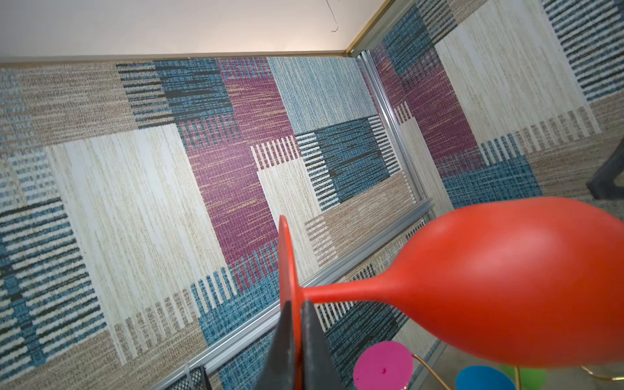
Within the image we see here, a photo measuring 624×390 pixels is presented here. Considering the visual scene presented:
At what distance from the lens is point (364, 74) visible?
824mm

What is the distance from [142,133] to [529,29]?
0.858m

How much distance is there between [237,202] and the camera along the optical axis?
495mm

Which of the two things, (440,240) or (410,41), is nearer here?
(440,240)

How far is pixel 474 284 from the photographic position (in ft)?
0.309

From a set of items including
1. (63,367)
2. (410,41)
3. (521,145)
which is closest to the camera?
(63,367)

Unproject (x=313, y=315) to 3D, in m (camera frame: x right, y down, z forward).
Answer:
(0.005, 0.044, 0.081)

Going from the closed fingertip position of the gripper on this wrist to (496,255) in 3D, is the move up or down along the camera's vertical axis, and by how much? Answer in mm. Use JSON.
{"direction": "up", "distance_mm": 23}

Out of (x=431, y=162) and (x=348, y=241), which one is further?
(x=431, y=162)

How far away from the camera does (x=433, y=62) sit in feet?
2.155

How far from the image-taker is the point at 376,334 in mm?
617

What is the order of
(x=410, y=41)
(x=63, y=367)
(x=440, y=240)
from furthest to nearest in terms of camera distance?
(x=410, y=41) > (x=63, y=367) > (x=440, y=240)

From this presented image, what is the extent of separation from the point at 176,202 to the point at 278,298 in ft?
0.971

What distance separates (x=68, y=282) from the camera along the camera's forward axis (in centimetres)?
34.7

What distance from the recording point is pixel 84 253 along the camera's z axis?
0.361m

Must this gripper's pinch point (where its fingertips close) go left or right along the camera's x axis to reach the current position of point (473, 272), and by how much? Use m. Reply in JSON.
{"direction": "right", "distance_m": 0.077}

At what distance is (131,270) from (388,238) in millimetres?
606

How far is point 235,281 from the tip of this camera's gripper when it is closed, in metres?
0.417

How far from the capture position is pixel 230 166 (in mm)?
501

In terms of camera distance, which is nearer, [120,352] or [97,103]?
[120,352]

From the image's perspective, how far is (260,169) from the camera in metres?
0.535

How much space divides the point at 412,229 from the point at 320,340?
81.6cm

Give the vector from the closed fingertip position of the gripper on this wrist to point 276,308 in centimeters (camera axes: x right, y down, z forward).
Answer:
(-4.8, 18.0, 35.6)

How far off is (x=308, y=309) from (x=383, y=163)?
0.753 metres

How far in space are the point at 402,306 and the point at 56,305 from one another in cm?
49.5

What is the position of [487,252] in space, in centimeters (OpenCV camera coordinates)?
(8.5, 2.7, 9.8)

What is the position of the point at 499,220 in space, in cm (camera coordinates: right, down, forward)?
(9.8, 1.5, 10.7)
